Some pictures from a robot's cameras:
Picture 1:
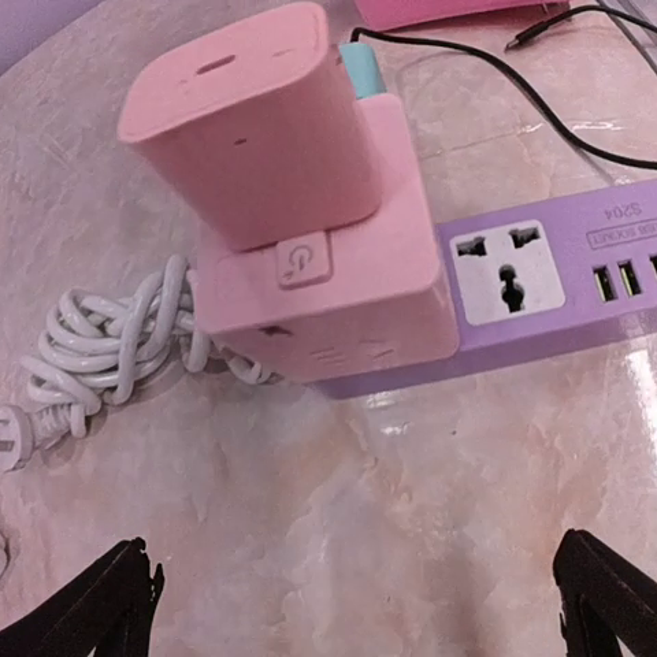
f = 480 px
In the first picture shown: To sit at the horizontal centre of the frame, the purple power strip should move left.
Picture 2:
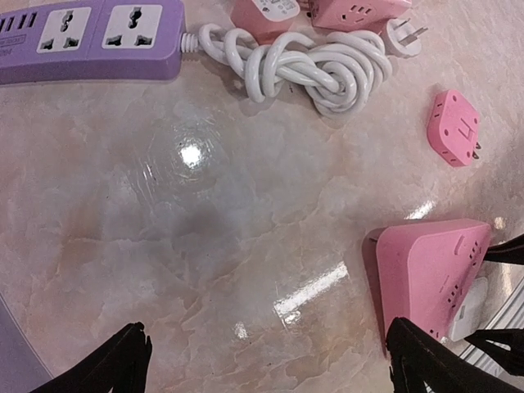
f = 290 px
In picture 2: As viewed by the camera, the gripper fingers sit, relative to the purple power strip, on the right.
